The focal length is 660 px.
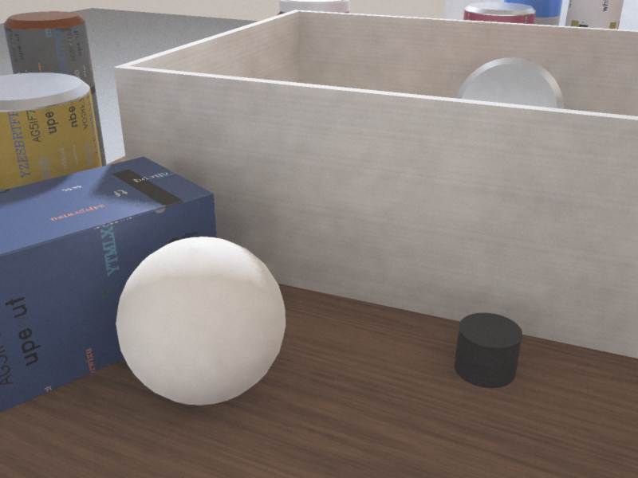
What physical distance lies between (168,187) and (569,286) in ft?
0.68

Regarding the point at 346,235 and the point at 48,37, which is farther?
the point at 48,37

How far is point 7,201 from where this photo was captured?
315 millimetres

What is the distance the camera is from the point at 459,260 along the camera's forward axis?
0.34 meters

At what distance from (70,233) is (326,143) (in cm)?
13.5

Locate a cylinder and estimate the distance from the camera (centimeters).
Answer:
(487, 350), 30.0 centimeters

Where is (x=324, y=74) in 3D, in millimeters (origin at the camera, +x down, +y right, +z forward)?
(-150, 5, 599)

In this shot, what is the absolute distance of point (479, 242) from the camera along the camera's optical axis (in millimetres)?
335

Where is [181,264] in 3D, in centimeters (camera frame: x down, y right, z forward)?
(1.1, -5.6, 26.7)

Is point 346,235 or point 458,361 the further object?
point 346,235

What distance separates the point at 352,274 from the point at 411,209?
0.06m

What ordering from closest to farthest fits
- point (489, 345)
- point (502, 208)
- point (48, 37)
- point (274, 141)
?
point (489, 345), point (502, 208), point (274, 141), point (48, 37)

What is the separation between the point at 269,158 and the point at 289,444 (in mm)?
156

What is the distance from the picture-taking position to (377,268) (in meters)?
0.36

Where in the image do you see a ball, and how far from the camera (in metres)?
[200, 320], 0.257 metres

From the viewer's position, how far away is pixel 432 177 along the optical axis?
330 mm

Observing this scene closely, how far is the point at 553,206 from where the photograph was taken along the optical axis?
1.029ft

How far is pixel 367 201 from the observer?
34.9 cm

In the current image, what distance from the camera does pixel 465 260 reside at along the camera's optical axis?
34.3cm
